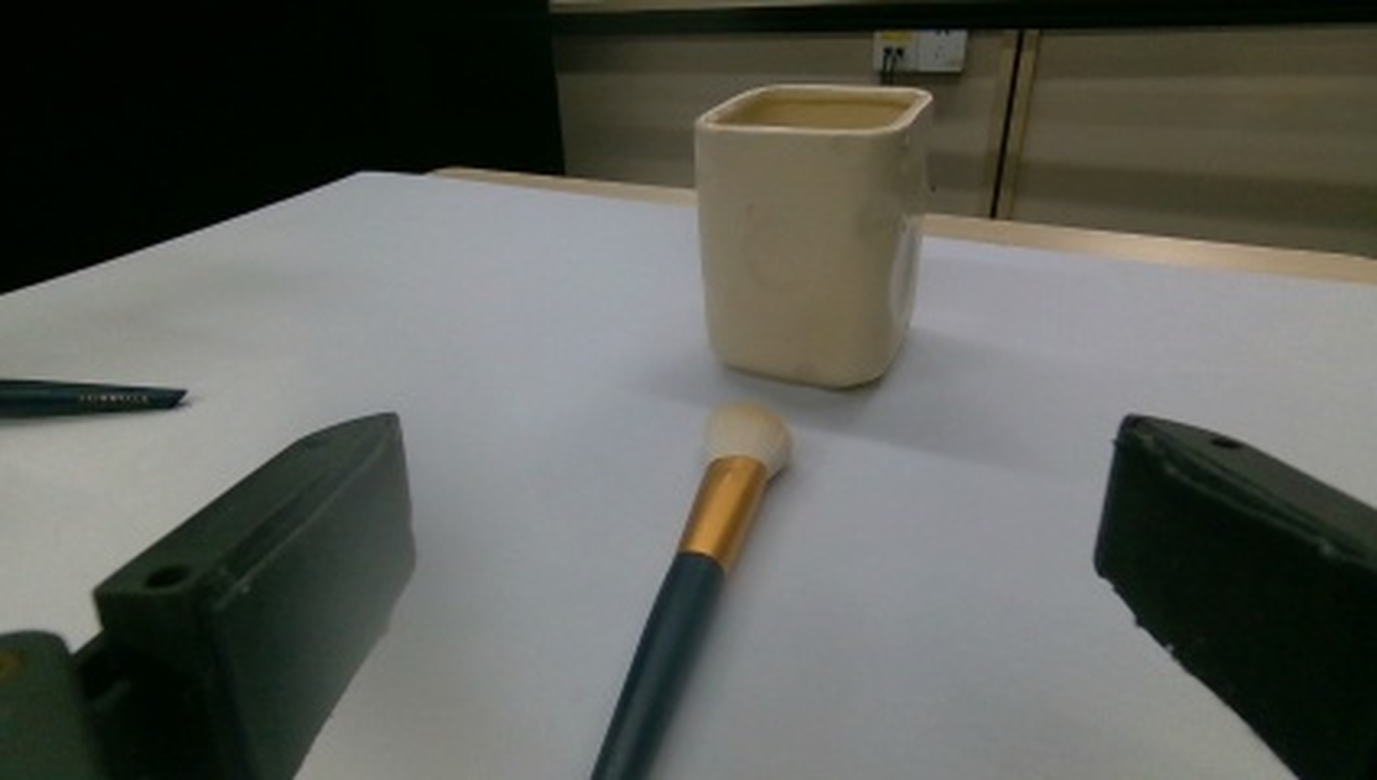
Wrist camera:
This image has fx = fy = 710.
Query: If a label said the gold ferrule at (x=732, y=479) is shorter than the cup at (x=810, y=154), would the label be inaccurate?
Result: no
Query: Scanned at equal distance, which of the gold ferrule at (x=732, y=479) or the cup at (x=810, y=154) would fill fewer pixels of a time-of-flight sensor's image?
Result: the gold ferrule
